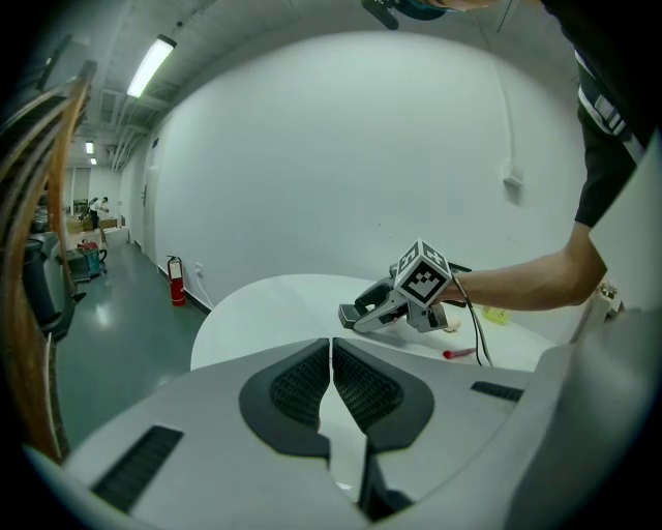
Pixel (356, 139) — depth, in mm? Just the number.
569
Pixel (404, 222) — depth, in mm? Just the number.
577
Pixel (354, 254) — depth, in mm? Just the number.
662
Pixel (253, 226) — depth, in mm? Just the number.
803
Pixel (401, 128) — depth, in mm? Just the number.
504
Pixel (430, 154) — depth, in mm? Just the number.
493
